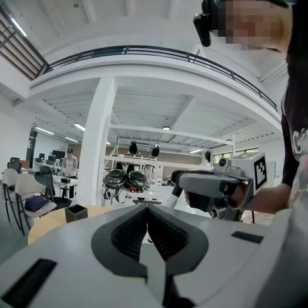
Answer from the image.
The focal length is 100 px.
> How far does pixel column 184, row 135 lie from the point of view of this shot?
~1.28 m
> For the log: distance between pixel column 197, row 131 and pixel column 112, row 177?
~3.66 m
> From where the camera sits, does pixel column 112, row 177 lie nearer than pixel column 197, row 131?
yes
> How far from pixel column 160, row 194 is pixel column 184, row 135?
~0.87 m
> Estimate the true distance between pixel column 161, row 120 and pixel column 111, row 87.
~2.14 m
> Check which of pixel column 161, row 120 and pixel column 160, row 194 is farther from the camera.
pixel column 161, row 120
